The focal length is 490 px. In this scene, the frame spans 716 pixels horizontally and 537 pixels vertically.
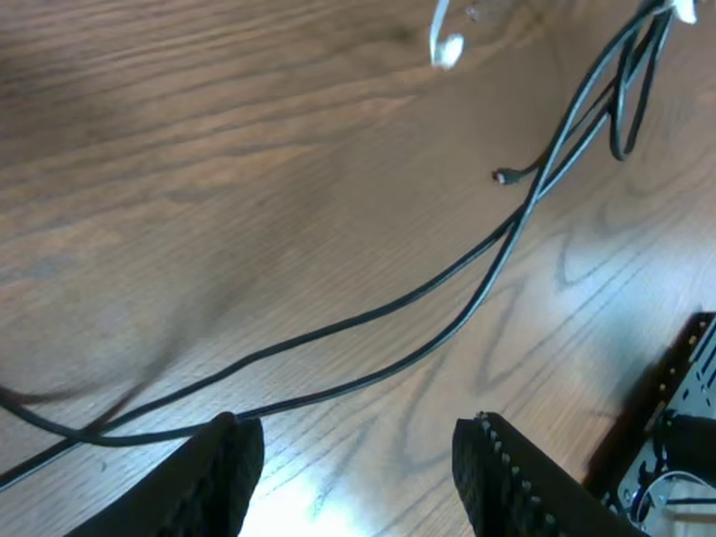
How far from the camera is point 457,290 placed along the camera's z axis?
389mm

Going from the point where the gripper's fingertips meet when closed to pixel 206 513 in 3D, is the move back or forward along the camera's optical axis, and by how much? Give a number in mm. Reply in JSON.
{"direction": "back", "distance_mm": 19}

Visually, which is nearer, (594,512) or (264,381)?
(594,512)

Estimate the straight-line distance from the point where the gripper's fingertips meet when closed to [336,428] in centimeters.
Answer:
23.7

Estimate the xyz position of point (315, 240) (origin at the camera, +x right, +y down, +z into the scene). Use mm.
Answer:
(-28, -18, 325)

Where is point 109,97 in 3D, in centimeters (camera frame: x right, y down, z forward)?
(-13.6, -9.4, 26.5)

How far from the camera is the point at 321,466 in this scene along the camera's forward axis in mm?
312

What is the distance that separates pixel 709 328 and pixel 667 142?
235mm

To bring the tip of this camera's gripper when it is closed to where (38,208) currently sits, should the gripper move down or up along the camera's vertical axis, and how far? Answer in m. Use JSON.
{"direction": "up", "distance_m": 0.064}

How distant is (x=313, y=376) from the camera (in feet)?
1.034

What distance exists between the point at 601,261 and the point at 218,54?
415mm

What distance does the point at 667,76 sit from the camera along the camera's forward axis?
0.619 m

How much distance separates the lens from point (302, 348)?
1.025 ft

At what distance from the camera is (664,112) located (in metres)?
0.605

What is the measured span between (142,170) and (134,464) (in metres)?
0.159

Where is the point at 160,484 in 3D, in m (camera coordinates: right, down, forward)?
(-0.027, 0.029, 0.065)

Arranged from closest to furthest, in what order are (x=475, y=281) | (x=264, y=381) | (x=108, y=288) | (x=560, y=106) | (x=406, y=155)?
(x=108, y=288), (x=264, y=381), (x=406, y=155), (x=475, y=281), (x=560, y=106)

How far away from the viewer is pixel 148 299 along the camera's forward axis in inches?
10.47

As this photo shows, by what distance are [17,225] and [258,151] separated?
0.138 meters

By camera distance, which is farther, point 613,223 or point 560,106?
point 613,223

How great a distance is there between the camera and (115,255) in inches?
10.21

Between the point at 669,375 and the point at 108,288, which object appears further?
the point at 669,375

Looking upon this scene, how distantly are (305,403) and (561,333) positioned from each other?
269 millimetres

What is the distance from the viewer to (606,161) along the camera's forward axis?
20.62 inches

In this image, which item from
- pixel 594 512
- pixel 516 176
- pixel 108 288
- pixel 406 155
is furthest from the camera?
pixel 516 176

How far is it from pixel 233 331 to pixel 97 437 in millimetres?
88

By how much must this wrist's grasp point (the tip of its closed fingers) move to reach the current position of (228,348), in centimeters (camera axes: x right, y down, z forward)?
(-7.6, 1.3, 19.2)
